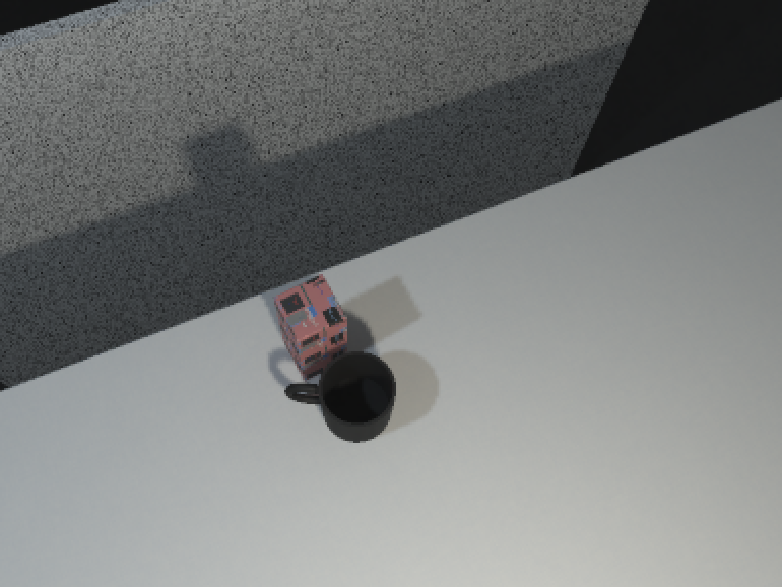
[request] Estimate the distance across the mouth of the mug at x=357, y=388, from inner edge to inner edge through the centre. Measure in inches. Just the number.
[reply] 3
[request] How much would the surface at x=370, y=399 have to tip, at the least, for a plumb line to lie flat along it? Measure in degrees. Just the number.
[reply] 89
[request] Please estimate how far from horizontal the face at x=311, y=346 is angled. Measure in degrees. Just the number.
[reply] 89
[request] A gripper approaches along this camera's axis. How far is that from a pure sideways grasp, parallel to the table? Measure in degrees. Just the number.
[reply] 68
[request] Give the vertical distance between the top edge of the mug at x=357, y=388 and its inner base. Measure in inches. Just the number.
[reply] 3
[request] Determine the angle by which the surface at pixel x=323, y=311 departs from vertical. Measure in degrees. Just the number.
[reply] 89
